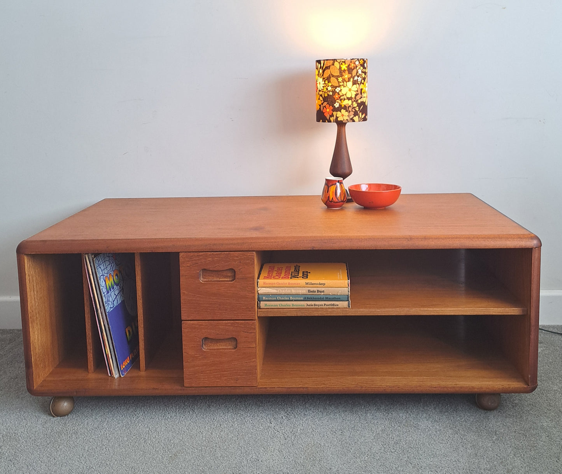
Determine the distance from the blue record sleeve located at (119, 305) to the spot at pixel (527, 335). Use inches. About 42.3 inches
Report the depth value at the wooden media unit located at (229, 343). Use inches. About 89.0 inches
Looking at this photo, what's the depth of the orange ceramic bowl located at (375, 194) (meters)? About 2.466 meters
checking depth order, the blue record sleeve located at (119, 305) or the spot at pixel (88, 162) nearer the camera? The blue record sleeve located at (119, 305)
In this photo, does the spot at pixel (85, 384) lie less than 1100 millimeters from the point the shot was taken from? No
